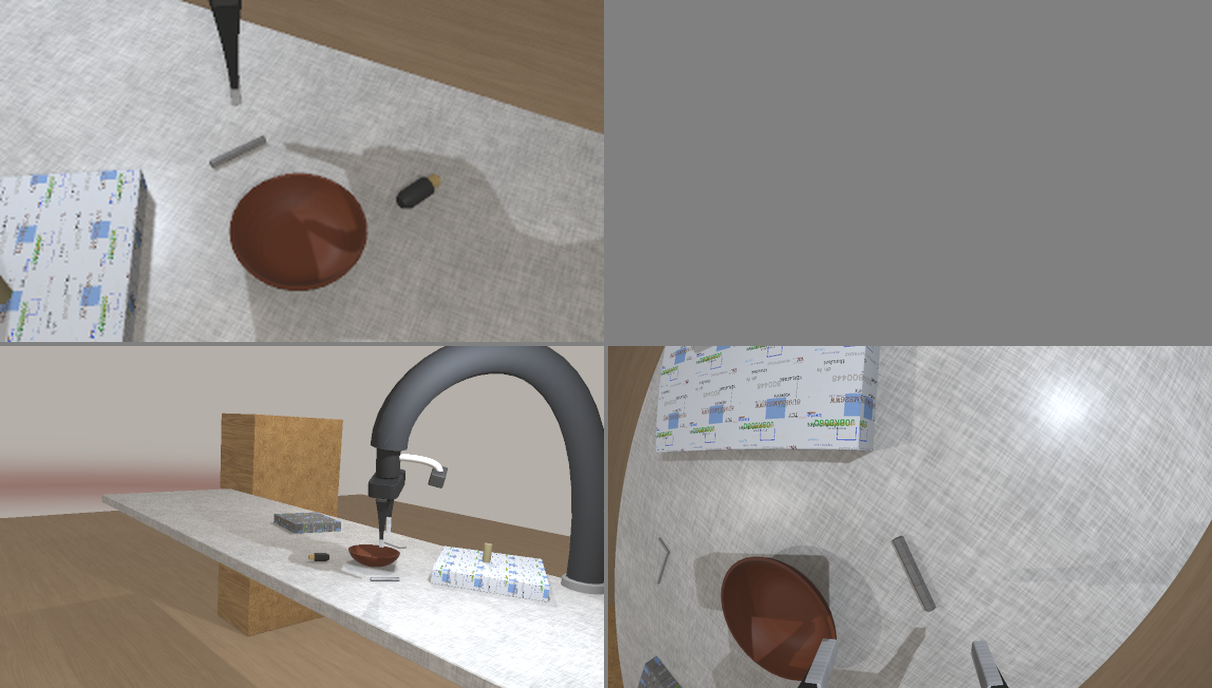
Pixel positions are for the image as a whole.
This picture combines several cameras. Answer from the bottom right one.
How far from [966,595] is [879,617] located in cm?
7.7

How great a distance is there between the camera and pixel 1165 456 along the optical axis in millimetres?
181

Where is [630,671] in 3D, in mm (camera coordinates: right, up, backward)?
(-602, -335, -415)

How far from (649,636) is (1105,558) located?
2.025 feet

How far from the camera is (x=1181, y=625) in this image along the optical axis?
0.82 meters

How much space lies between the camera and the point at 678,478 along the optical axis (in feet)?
0.90

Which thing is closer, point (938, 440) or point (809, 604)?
point (938, 440)

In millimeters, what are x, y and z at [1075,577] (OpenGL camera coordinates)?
(128, -47, -213)

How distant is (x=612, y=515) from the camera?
4.407 ft

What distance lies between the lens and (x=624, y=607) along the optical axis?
36.1cm

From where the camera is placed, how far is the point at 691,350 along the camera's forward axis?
0.21 meters

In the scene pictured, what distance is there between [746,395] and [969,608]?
9.54 inches

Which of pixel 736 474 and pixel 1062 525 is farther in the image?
pixel 736 474

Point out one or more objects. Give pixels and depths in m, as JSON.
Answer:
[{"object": "bowl", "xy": [776, 615], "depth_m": 0.271}, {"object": "hex key", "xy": [664, 560], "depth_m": 0.298}]

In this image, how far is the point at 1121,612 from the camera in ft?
0.69

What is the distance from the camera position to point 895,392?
0.707 feet

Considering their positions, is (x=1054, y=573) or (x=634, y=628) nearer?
(x=1054, y=573)

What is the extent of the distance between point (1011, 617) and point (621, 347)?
2388 millimetres
